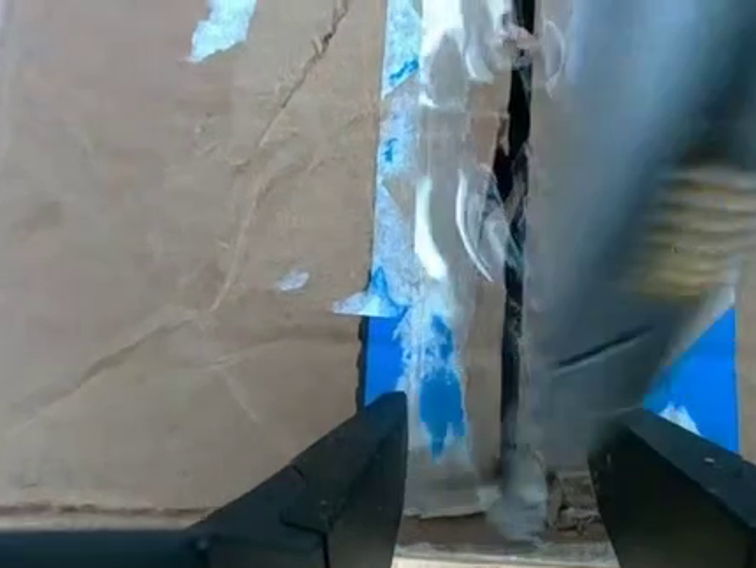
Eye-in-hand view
The blue-and-white printed tape at <431, 380> has a depth from the camera of 11 cm.
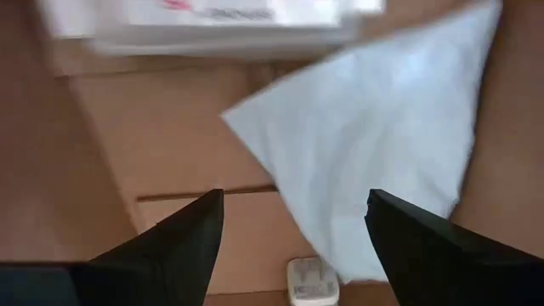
The pale blue sheet at <391, 144> has a depth from the camera of 17 cm.
